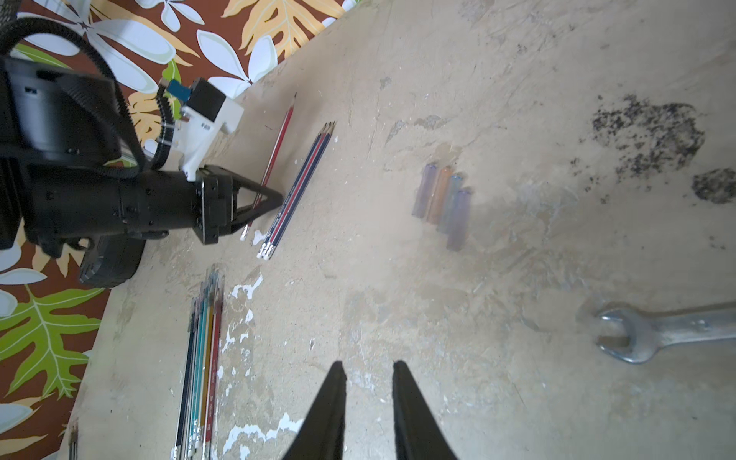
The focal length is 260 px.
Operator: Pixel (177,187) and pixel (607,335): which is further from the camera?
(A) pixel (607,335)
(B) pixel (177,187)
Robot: B
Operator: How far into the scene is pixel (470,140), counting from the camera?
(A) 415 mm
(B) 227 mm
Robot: B
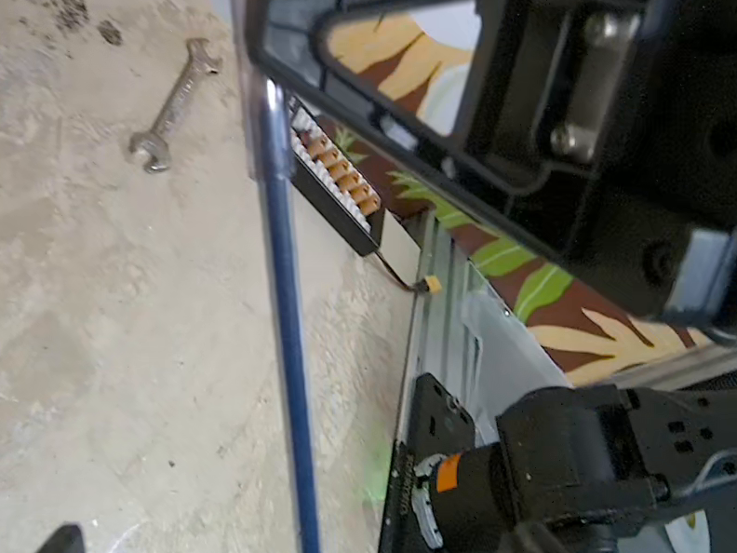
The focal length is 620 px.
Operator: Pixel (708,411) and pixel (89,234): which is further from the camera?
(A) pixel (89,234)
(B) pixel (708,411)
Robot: B
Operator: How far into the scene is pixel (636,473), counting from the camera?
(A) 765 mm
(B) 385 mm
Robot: B
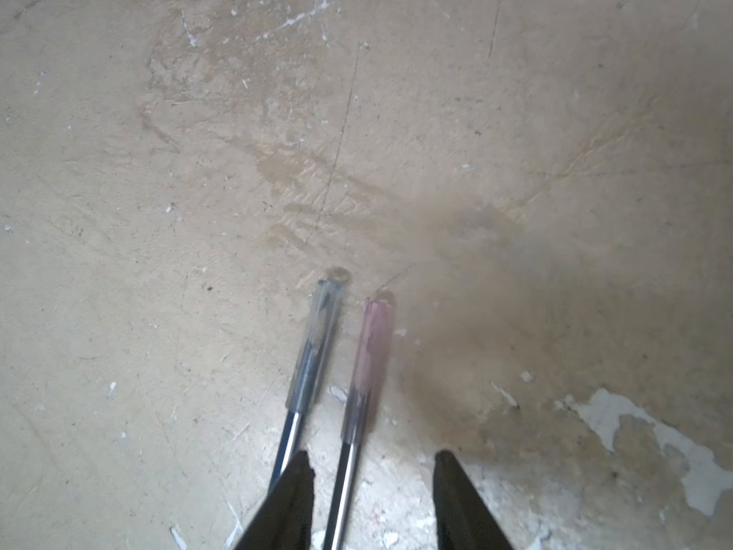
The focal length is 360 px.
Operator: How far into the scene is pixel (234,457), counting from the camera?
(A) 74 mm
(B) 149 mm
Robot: B
